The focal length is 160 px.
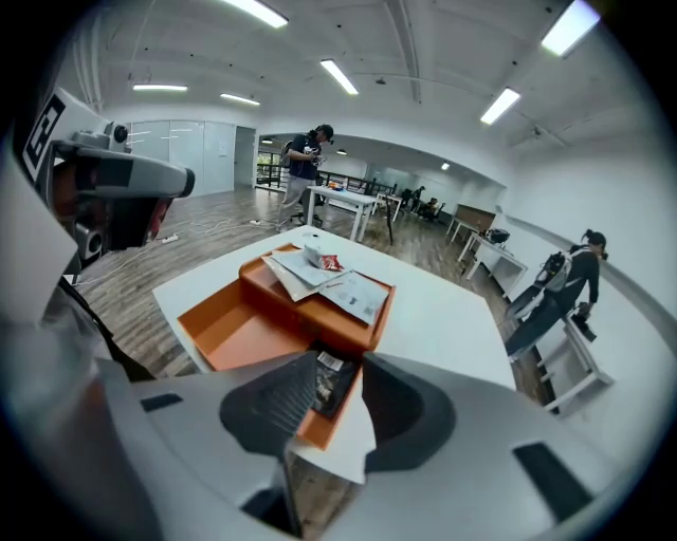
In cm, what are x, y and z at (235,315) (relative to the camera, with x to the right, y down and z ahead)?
(-17.8, 6.9, 23.8)

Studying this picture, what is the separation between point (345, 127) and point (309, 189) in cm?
300.5

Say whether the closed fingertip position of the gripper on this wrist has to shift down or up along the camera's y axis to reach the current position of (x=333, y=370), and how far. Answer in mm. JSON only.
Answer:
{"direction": "down", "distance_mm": 77}

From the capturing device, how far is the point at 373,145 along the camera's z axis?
446.2 centimetres

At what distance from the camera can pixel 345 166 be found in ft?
16.860

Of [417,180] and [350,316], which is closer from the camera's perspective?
[350,316]

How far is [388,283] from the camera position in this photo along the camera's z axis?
0.432m

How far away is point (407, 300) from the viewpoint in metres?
0.387

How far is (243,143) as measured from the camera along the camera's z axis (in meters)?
4.026

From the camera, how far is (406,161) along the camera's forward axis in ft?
14.767

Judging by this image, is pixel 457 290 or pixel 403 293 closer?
pixel 403 293

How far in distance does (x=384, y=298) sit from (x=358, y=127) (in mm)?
4902

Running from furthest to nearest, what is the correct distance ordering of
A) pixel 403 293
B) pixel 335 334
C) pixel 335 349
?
pixel 403 293
pixel 335 349
pixel 335 334

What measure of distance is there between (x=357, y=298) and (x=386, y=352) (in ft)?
0.380

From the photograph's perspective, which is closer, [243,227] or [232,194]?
[243,227]

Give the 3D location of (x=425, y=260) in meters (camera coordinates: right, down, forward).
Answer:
(1.510, -0.249, 2.627)

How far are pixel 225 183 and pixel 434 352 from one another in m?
6.332

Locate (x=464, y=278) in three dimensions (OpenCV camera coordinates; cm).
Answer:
(219.5, 6.8, 240.4)

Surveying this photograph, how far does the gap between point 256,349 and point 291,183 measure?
2363mm

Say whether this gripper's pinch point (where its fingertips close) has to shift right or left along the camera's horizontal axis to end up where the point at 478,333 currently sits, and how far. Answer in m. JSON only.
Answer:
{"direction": "right", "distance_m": 0.371}

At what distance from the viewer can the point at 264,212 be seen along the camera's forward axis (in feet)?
9.976

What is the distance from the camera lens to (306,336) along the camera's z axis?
0.239 m

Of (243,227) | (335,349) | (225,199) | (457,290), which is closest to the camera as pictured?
(335,349)

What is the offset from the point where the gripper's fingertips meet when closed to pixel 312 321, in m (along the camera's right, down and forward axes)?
(-0.028, 0.007, 0.091)

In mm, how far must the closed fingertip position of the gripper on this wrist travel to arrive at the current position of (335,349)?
127

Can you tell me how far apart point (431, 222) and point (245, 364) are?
21.861 ft

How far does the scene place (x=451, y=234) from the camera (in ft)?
16.913
